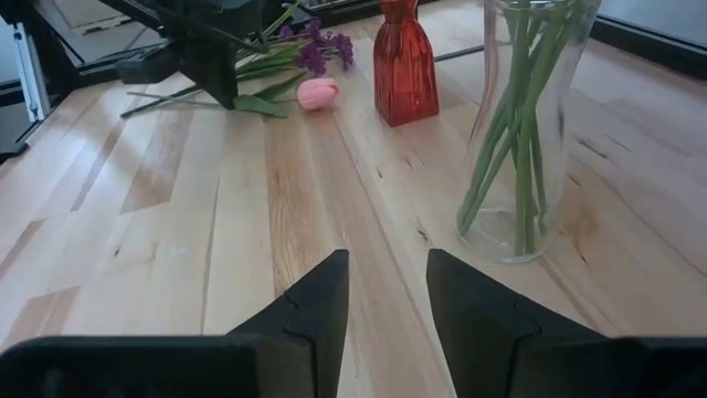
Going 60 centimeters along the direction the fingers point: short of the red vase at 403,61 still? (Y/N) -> N
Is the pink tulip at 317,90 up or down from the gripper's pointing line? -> up
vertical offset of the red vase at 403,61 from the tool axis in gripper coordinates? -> up 6.0 centimeters
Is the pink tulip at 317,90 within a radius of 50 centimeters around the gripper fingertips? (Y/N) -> Y
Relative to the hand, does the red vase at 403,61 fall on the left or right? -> right
